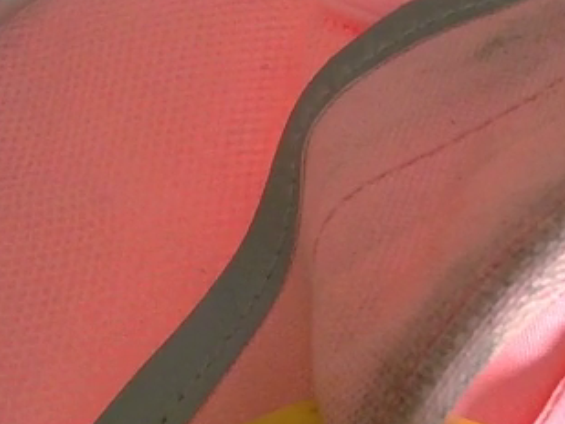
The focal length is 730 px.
Q: Give the depth of the spot at (139, 53) relative to the camera.
A: ~194 millimetres
Q: Is the spot at (41, 401) in excess of 80 millimetres from the lens?
A: Yep
Q: Tell me which of the spot at (112, 68) and the spot at (456, 295) sits nearer to the lens.
A: The spot at (456, 295)
